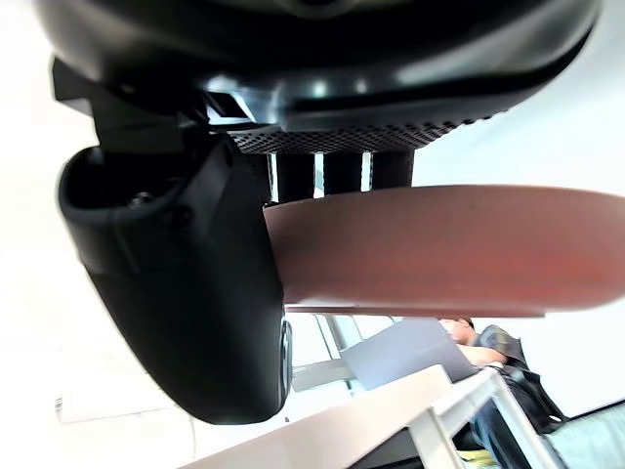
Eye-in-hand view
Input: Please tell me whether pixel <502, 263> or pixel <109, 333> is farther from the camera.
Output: pixel <109, 333>
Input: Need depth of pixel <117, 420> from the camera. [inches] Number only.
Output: 23
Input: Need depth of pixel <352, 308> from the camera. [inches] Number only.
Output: 3
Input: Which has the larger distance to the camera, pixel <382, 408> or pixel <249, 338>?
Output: pixel <382, 408>
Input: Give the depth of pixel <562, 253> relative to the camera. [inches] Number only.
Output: 3
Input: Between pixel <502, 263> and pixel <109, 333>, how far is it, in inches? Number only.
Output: 32
